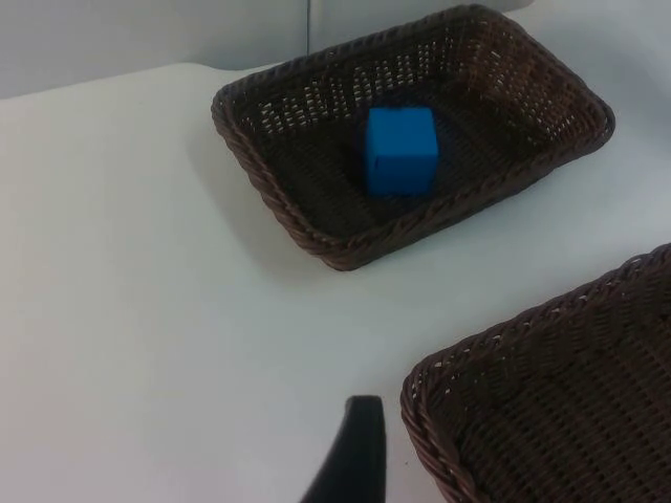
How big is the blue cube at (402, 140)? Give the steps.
Real size ≈ 6.8 cm
Endpoints: (402, 108), (402, 194)
Size in pixels = 194 - 108 = 86 px
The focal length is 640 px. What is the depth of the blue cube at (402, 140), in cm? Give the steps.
Depth = focal length · real size / size in pixels = 640 · 6.8 / 86 = 50.6 cm
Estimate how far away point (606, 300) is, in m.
0.434
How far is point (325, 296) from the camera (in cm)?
49.5
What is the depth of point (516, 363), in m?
0.428
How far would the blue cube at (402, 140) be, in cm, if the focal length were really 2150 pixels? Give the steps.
Depth = focal length · real size / size in pixels = 2150 · 6.8 / 86 = 170.0 cm
